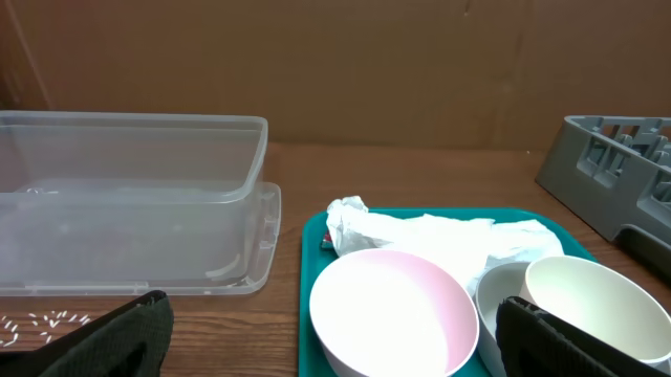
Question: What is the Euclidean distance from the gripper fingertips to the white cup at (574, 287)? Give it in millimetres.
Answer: about 213 mm

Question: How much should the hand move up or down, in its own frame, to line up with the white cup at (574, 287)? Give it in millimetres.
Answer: down 88 mm

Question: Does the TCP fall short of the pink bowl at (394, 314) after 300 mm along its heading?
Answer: no

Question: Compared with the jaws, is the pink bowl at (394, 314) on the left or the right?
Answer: right

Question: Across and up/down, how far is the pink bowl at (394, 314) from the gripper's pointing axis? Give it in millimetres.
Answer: right 49 mm; down 147 mm

